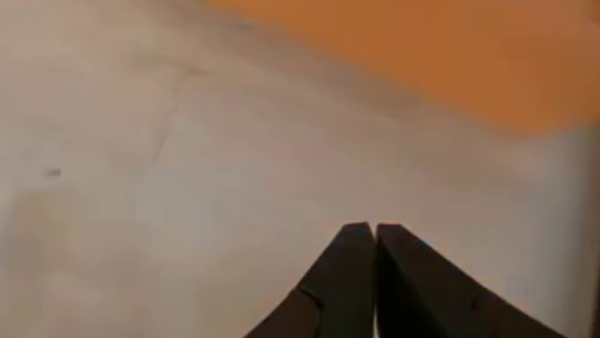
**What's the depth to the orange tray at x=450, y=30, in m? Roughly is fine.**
Roughly 0.13 m.

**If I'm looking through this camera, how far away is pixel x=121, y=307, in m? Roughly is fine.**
Roughly 0.15 m.

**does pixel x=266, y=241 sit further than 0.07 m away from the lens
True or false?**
True.

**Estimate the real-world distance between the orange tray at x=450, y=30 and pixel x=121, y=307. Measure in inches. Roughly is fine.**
Roughly 4 in.

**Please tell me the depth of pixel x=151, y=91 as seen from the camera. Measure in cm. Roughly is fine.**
Roughly 16 cm.

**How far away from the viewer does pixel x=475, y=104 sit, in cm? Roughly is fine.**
Roughly 16 cm.

